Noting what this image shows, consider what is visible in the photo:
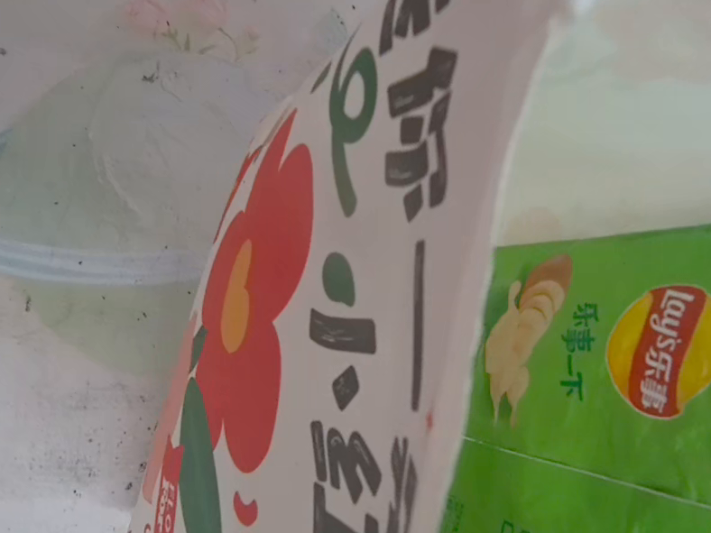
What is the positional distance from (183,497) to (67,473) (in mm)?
174

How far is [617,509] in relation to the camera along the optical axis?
0.181 m

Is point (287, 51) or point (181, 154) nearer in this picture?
point (181, 154)

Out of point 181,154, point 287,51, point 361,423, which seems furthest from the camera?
point 287,51

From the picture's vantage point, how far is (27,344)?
334 mm

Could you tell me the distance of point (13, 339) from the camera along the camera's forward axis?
334 millimetres

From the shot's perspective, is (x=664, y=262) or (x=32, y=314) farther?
(x=32, y=314)

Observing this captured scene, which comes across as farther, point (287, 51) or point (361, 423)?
point (287, 51)

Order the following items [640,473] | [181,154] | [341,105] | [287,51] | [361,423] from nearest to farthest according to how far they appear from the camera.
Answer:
1. [361,423]
2. [341,105]
3. [640,473]
4. [181,154]
5. [287,51]

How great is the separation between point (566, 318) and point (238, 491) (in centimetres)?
13.3

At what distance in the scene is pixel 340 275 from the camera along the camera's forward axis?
0.114 m

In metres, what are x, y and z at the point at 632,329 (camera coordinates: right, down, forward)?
(0.091, 0.020, 0.193)

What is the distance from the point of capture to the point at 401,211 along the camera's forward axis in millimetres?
99

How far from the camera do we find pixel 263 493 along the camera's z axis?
0.439 ft

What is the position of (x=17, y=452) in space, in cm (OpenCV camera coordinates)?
(-17.5, 9.2, 31.6)

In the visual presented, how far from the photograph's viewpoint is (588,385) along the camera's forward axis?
0.661 feet

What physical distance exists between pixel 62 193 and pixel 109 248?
0.039 meters

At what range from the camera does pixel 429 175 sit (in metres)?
0.093

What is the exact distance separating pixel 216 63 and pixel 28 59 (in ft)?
0.351

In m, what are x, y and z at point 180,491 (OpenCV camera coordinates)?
(-0.053, 0.065, 0.182)

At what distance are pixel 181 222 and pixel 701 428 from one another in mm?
298

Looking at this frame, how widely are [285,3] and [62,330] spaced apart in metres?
0.248

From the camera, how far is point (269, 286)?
0.142 m
